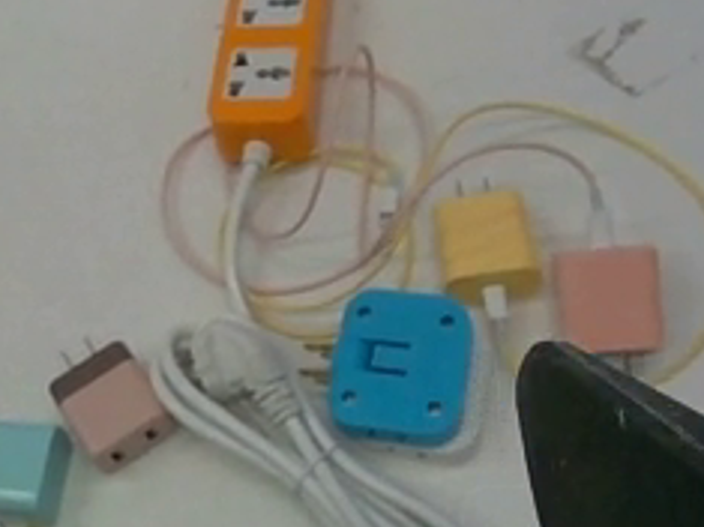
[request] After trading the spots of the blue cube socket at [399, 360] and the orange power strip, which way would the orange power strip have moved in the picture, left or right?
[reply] right
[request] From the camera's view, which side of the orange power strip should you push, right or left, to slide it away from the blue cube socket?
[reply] right
